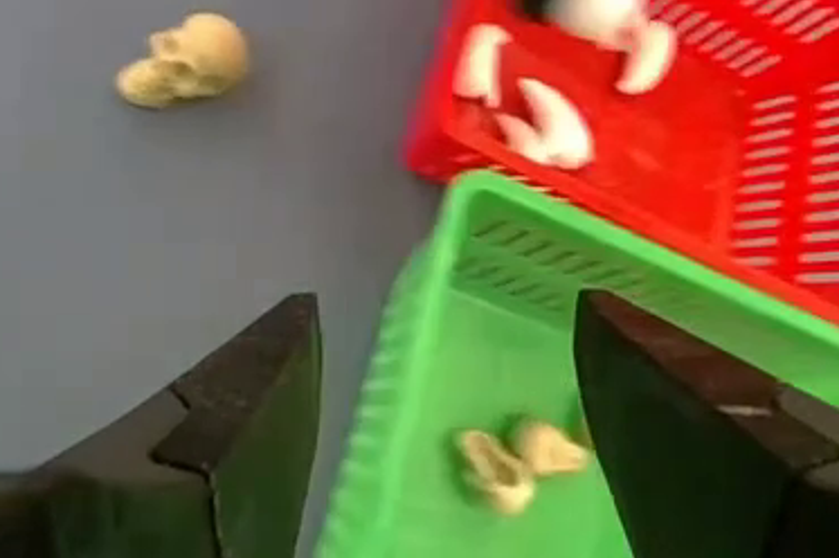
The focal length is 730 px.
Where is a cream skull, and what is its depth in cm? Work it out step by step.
Pixel: (183, 59)
Opposite edges: (117, 72), (247, 46)
Apparent size = sqrt((247 - 117)^2 + (72 - 46)^2) = 133 px
True size ≈ 3.5 cm
Depth = focal length * true size / apparent size = 730 * 3.5 / 133 = 19.2 cm
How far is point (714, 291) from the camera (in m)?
0.182
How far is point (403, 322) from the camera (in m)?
0.180
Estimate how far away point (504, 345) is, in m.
0.217
